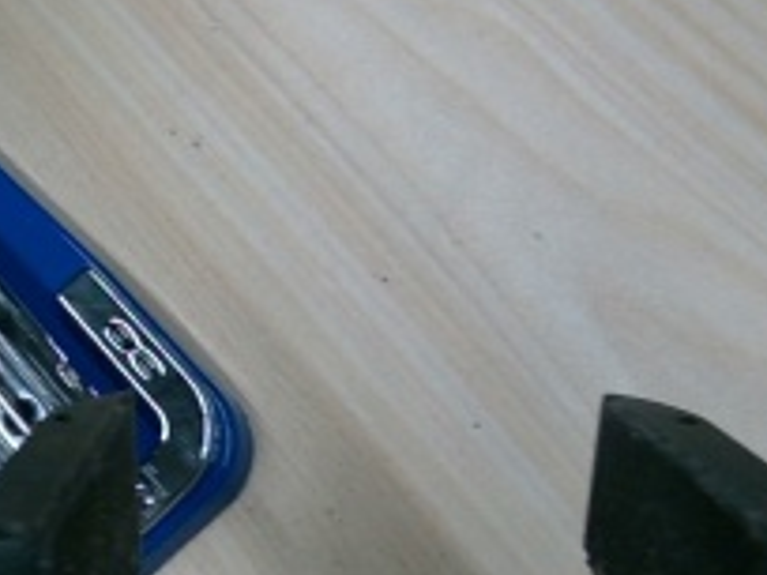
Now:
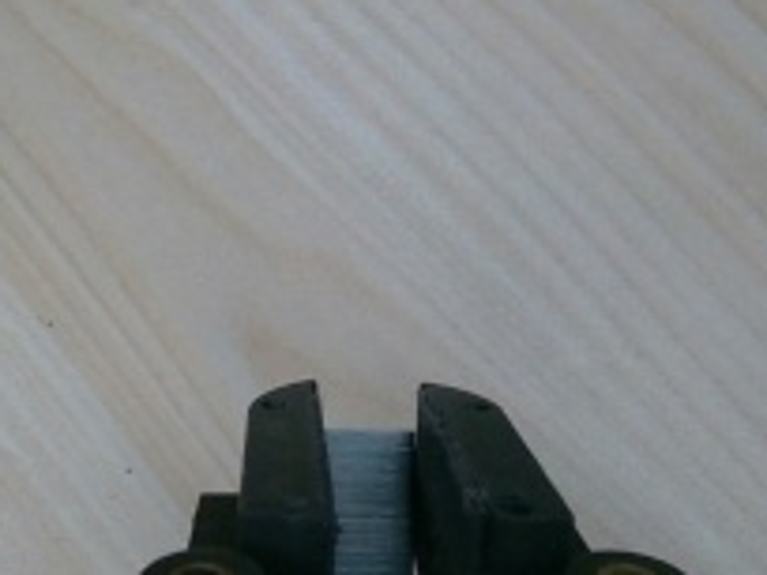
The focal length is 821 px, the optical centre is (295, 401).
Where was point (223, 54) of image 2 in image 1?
[544, 18]
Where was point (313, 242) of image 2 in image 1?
[652, 200]
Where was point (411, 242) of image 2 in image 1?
[755, 199]
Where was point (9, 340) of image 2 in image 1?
[343, 296]
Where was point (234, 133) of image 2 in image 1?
[562, 94]
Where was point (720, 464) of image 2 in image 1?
out of view
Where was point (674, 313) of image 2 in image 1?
out of view
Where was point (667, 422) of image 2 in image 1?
out of view
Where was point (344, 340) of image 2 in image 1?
[692, 296]
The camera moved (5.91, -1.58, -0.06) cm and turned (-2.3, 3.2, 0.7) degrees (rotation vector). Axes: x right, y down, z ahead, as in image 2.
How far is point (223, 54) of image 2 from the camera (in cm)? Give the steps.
Match in image 1: (544, 18)
Lens distortion: small
With the camera's turn undone = (544, 18) rotated by (2.3, -3.2, -0.7) degrees = (494, -19)
Disparity in x = 494 − 223 = 271 px
Pixels from centre = 494 − 295 = 199 px
Depth = (focal length × move right − pixels from centre × move ahead) ÷ disparity = (821 × 5.91 − 199 × (-0.06)) ÷ 271 = (4852.11 − (-11.94)) ÷ 271 = 4864.05 ÷ 271 = 17.9 cm
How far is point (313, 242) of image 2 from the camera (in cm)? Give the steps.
Match in image 1: (652, 200)
Lens distortion: small
With the camera's turn undone = (652, 200) rotated by (2.3, -3.2, -0.7) degrees = (600, 166)
Disparity in x = 600 − 313 = 287 px
Pixels from centre = 600 − 295 = 305 px
Depth = (focal length × move right − pixels from centre × move ahead) ÷ disparity = (821 × 5.91 − 305 × (-0.06)) ÷ 287 = (4852.11 − (-18.3)) ÷ 287 = 4870.41 ÷ 287 = 17.0 cm
